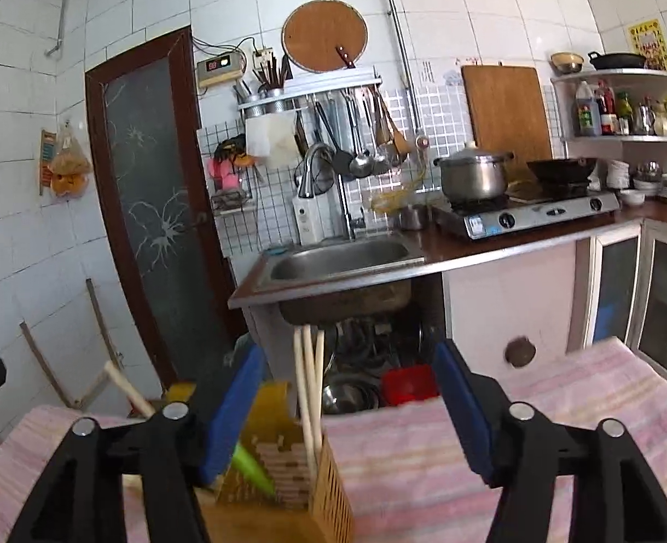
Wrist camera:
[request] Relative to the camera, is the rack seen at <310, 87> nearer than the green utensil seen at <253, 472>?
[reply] No.
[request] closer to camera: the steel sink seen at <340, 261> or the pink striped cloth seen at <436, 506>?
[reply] The pink striped cloth.
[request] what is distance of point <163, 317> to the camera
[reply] Approximately 161.2cm.
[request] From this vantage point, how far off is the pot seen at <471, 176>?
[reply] Approximately 100.4cm.
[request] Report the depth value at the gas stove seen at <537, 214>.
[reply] Approximately 94.5cm.
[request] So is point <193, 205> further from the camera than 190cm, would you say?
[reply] No.
